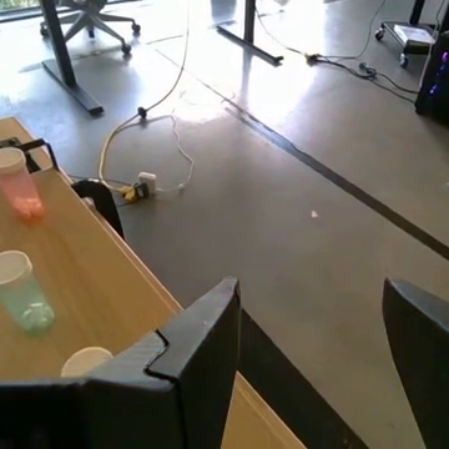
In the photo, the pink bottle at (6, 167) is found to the left of the gripper.
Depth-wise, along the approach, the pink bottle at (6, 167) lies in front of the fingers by 0.213 m.
